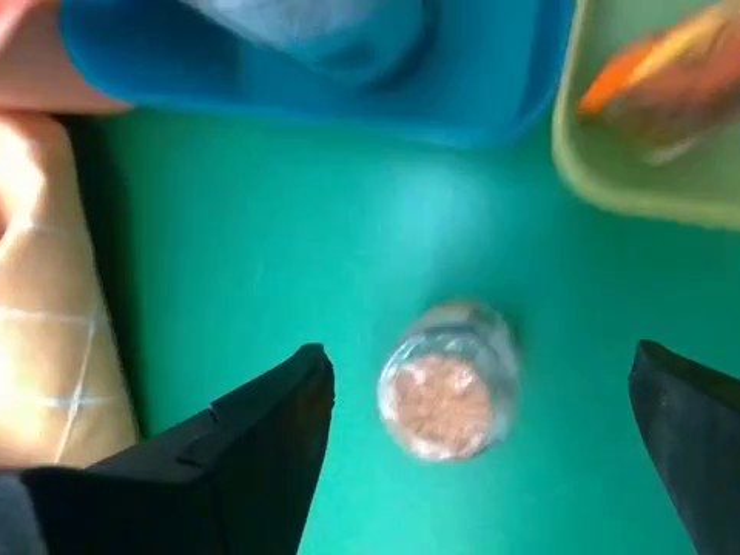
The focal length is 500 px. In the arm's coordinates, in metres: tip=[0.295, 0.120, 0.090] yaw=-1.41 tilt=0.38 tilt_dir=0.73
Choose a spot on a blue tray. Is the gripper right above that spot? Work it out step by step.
Blue tray: pixel (154, 54)
Where the gripper would land: (494, 349)
Gap right in the picture ≈ -0.105 m
Gap up in the picture ≈ 0.089 m
Picture right, in the arm's axes = (cos(yaw), sin(yaw)) = (cos(-1.41), sin(-1.41)) = (0.160, -0.987)
Picture up, in the arm's axes = (-sin(yaw), cos(yaw)) = (0.987, 0.160)
Move = gap right × picture right + gap up × picture up = -0.105 × (0.160, -0.987) + 0.089 × (0.987, 0.160) = (0.071, 0.118) m
Target = tip + move = (0.295, 0.120) + (0.071, 0.118) = (0.366, 0.238) m
Length of the move = √(0.071² + 0.118²) = 0.138 m
Lined up (within 0.02 m)? 0.138 ≥ 0.02, so no
